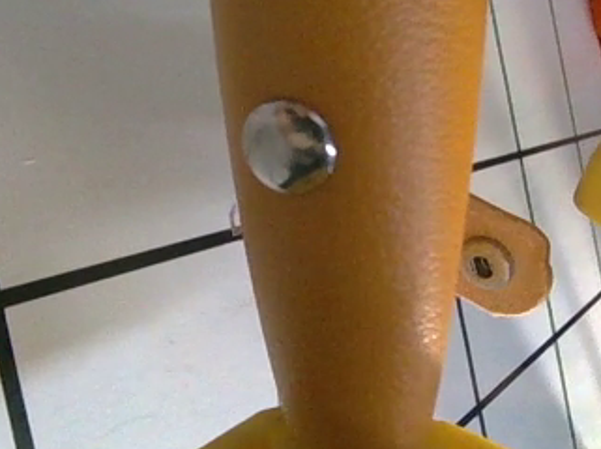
Question: what depth is pixel (573, 253) at
Answer: 43.7 centimeters

Question: Which of these is closer to the viewer: pixel (543, 434) or pixel (152, 105)?
Answer: Pixel (152, 105)

Question: I'd like to know the distance between pixel (386, 433) and pixel (543, 434).
Answer: 34.0 centimeters

Question: Which has the larger depth value, pixel (102, 88) or pixel (386, 433)?
Answer: Pixel (102, 88)

Question: dist pixel (141, 343) to pixel (573, 253)?
Answer: 32.5 centimeters

Question: depth check: pixel (547, 101) vs pixel (141, 343), which is farther
Answer: Pixel (547, 101)

